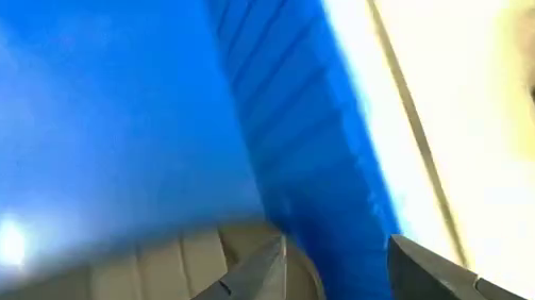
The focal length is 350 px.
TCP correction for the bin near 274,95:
Left 43 mm, up 27 mm
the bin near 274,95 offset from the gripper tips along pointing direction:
217 mm
